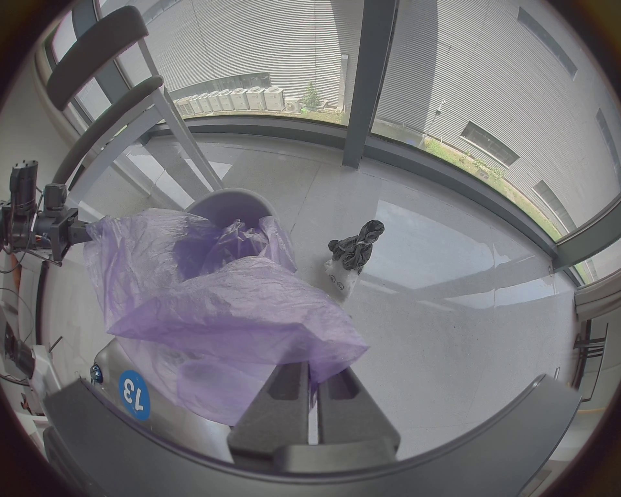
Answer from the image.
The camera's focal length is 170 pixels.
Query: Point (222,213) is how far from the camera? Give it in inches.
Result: About 12.6 in.
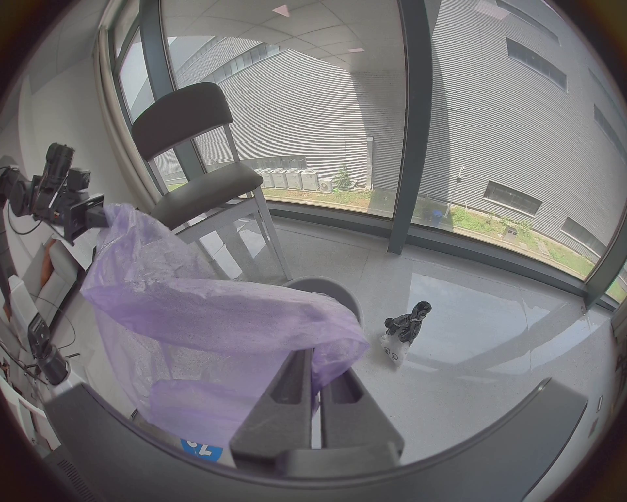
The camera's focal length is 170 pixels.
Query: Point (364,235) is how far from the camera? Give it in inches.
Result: About 32.9 in.
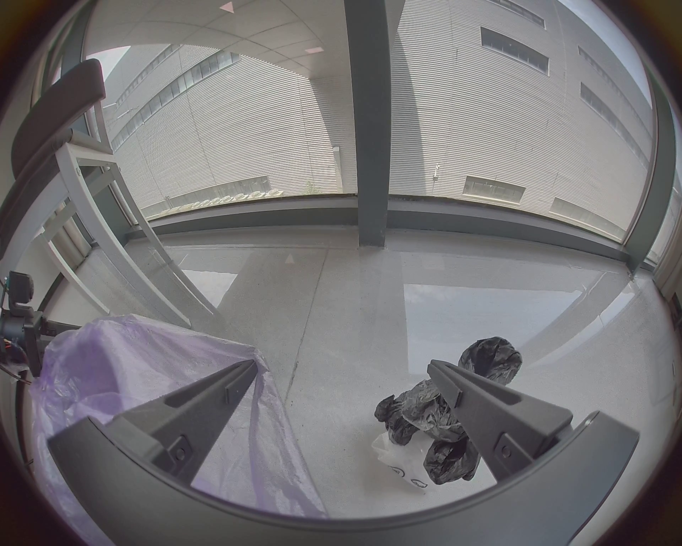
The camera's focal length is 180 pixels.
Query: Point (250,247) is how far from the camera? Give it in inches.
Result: About 19.9 in.
